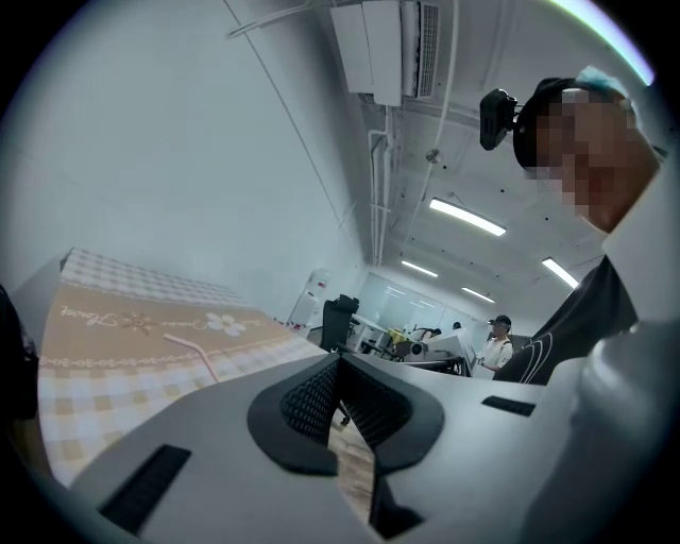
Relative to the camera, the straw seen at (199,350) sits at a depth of 1.1 feet.
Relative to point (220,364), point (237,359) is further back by 0.2 feet.
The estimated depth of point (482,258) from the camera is 11.7 feet.
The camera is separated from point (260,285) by 4.9 feet.
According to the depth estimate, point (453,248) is 13.0 feet from the camera.
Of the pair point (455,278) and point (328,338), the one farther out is point (455,278).
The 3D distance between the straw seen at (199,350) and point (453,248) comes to 17.0 feet.
